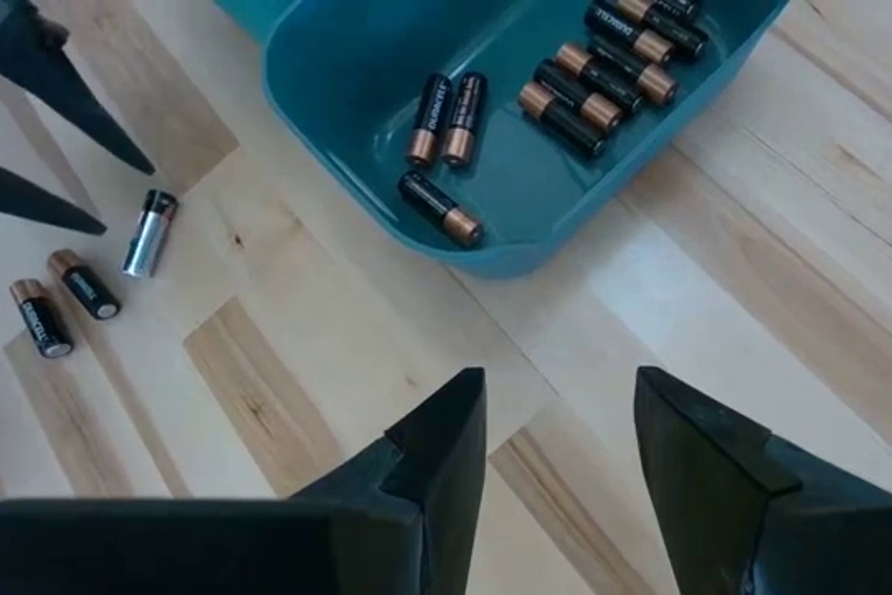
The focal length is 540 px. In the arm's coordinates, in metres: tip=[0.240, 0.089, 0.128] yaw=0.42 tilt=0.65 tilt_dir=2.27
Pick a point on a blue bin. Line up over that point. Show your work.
Blue bin: at (354, 52)
Spot straight below the gripper: (594, 425)
Gap right in the picture ≈ -0.099 m
Gap up in the picture ≈ 0.166 m
Picture right, in the arm's axes = (cos(yaw), sin(yaw)) = (cos(0.42), sin(0.42)) = (0.913, 0.408)
Picture up, in the arm's axes = (-sin(yaw), cos(yaw)) = (-0.408, 0.913)
Move = gap right * picture right + gap up * picture up = -0.099 * (0.913, 0.408) + 0.166 * (-0.408, 0.913) = (-0.158, 0.111) m
Goal = tip + move = (0.240, 0.089) + (-0.158, 0.111) = (0.082, 0.200) m
Length of the move = sqrt((-0.158)^2 + 0.111^2) = 0.193 m
Lined up already (within 0.02 m)? 0.193 >= 0.02, so no
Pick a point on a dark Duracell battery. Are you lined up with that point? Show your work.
Dark Duracell battery: at (38, 311)
Spot straight below the gripper: (594, 425)
Gap right in the picture ≈ -0.295 m
Gap up in the picture ≈ 0.061 m
Picture right, in the arm's axes = (cos(yaw), sin(yaw)) = (cos(0.42), sin(0.42)) = (0.913, 0.408)
Picture up, in the arm's axes = (-sin(yaw), cos(yaw)) = (-0.408, 0.913)
Move = gap right * picture right + gap up * picture up = -0.295 * (0.913, 0.408) + 0.061 * (-0.408, 0.913) = (-0.294, -0.065) m
Goal = tip + move = (0.240, 0.089) + (-0.294, -0.065) = (-0.054, 0.024) m
Length of the move = sqrt((-0.294)^2 + (-0.065)^2) = 0.301 m
Lined up (within 0.02 m)? 0.301 >= 0.02, so no
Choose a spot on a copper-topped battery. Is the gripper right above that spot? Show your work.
Copper-topped battery: at (618, 25)
Spot straight below the gripper: (594, 425)
Gap right in the picture ≈ 0.021 m
Gap up in the picture ≈ 0.190 m
Picture right, in the arm's axes = (cos(yaw), sin(yaw)) = (cos(0.42), sin(0.42)) = (0.913, 0.408)
Picture up, in the arm's axes = (-sin(yaw), cos(yaw)) = (-0.408, 0.913)
Move = gap right * picture right + gap up * picture up = 0.021 * (0.913, 0.408) + 0.190 * (-0.408, 0.913) = (-0.058, 0.182) m
Goal = tip + move = (0.240, 0.089) + (-0.058, 0.182) = (0.182, 0.271) m
Length of the move = sqrt((-0.058)^2 + 0.182^2) = 0.191 m
Lined up (within 0.02 m)? 0.191 >= 0.02, so no
